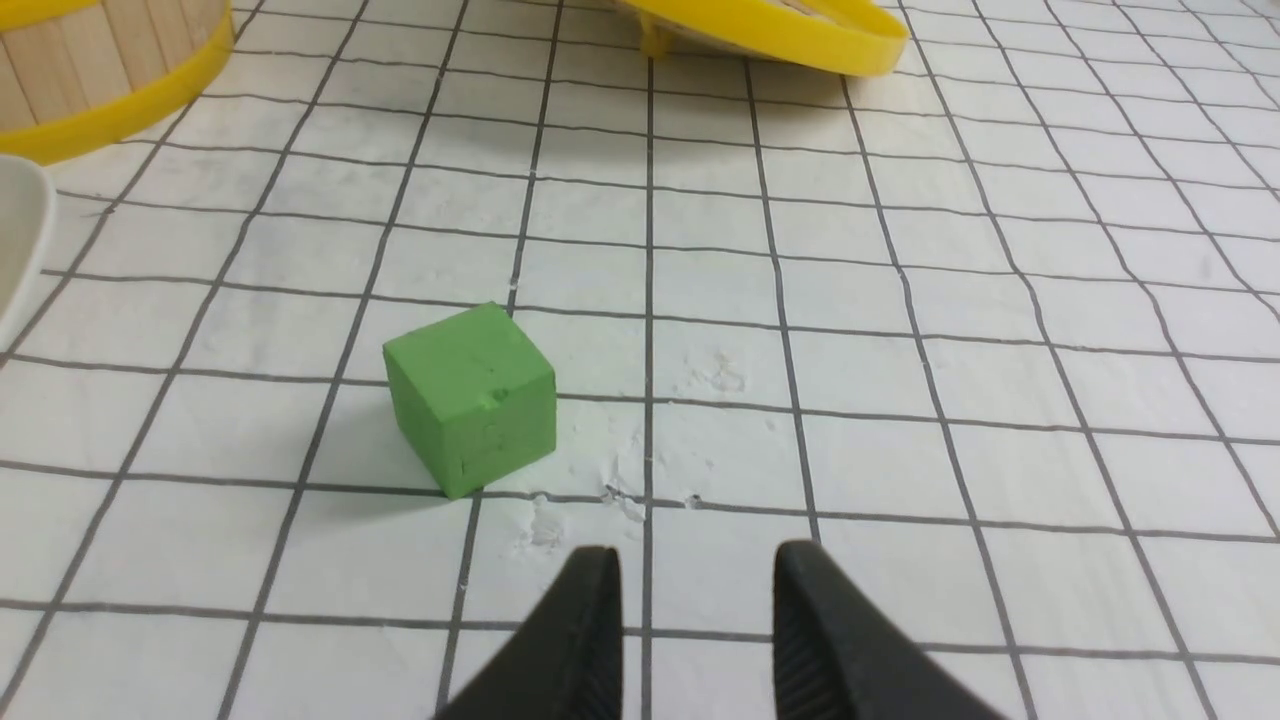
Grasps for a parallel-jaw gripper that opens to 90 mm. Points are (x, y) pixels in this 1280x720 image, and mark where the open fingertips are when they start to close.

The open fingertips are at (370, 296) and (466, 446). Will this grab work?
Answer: No

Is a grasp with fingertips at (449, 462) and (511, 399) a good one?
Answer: No

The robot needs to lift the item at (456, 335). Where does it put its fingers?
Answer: [[396, 541], [534, 332]]

